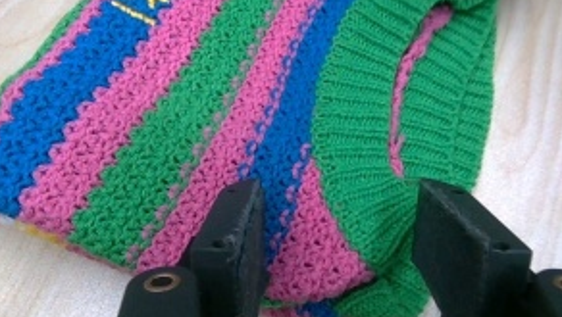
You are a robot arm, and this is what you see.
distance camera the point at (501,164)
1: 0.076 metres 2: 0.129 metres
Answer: 2: 0.129 metres
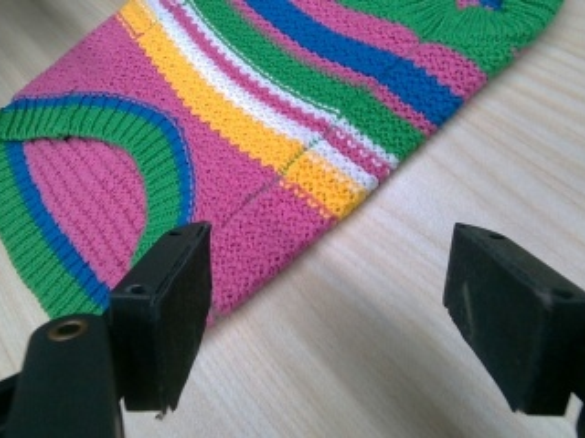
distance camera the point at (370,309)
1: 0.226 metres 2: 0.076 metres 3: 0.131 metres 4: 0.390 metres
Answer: 3: 0.131 metres
